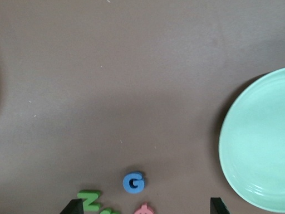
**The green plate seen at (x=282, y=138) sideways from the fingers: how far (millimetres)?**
The side-to-side move that centers the gripper on the green plate seen at (x=282, y=138) is 183mm right.

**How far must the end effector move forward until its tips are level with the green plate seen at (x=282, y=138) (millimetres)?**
The axial distance from the jaws to the green plate seen at (x=282, y=138) is 139mm.

